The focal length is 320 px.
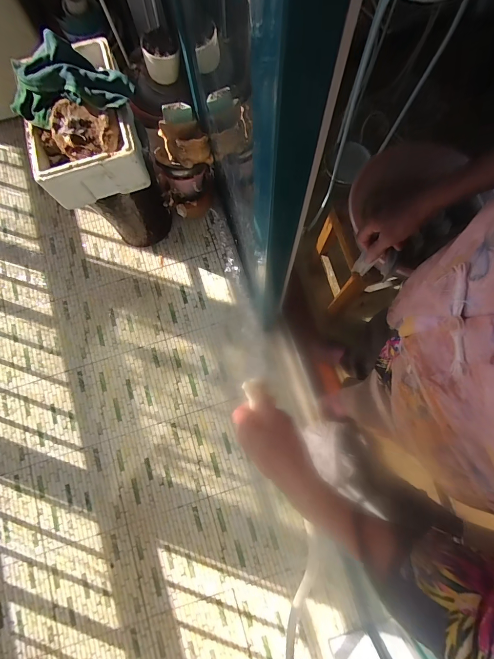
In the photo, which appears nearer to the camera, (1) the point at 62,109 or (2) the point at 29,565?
(1) the point at 62,109

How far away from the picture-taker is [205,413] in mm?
1218

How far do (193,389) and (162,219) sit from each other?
701 mm

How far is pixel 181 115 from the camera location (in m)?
1.071

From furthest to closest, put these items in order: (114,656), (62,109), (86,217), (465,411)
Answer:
(86,217), (114,656), (62,109), (465,411)

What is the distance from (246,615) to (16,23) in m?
2.233

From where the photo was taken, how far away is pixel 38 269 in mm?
1358

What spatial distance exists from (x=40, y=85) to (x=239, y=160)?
1.961 feet

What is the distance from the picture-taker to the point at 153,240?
1317 millimetres

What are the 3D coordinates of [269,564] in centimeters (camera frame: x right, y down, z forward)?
(7.8, 80.9, 110.6)

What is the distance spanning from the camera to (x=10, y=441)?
1.218 metres

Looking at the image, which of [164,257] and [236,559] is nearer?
[236,559]

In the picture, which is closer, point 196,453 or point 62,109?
point 62,109

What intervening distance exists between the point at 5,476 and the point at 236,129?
58.71 inches

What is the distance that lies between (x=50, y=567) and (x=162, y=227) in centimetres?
131.8

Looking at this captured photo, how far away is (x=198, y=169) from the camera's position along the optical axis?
1.159 meters

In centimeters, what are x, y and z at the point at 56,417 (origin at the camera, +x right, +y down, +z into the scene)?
(-72.8, 33.8, 123.0)

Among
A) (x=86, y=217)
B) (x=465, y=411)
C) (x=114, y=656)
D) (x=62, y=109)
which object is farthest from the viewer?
(x=86, y=217)

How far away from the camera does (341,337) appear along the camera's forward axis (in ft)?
4.189

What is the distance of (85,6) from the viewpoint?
3.619ft

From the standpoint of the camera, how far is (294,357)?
3.950 ft

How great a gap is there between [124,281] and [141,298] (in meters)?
0.111

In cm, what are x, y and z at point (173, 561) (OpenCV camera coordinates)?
(-25.6, 80.3, 111.1)
